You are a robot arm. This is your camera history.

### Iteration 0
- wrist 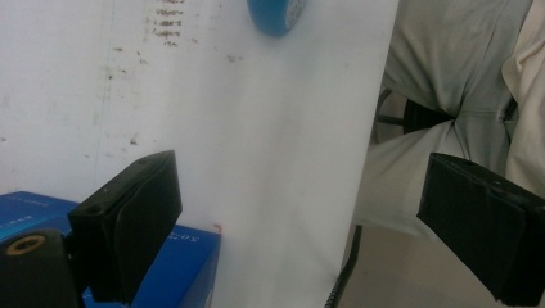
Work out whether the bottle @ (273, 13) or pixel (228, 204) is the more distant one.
pixel (228, 204)
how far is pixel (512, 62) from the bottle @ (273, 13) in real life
34.6 cm
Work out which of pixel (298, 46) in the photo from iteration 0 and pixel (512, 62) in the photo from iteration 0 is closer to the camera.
pixel (298, 46) in the photo from iteration 0
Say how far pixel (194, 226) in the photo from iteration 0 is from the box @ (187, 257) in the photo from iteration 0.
6.4 cm

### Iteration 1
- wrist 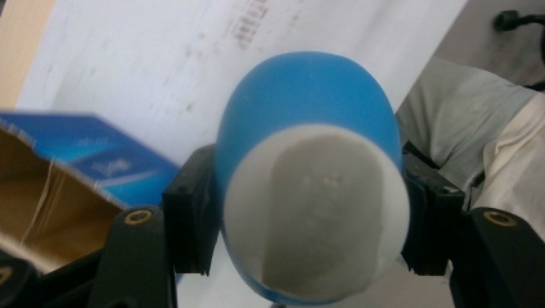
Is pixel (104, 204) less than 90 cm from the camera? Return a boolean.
true

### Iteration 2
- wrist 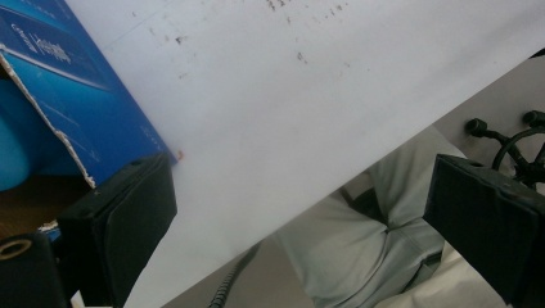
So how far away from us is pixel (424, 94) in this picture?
34.9 cm
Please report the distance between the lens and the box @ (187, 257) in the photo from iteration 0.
25.9 cm
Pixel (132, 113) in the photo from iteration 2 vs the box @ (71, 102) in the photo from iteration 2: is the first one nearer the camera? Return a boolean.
false
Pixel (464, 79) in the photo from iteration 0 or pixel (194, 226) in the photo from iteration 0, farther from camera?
pixel (464, 79) in the photo from iteration 0
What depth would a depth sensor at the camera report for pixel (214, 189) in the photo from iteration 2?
34.7 cm
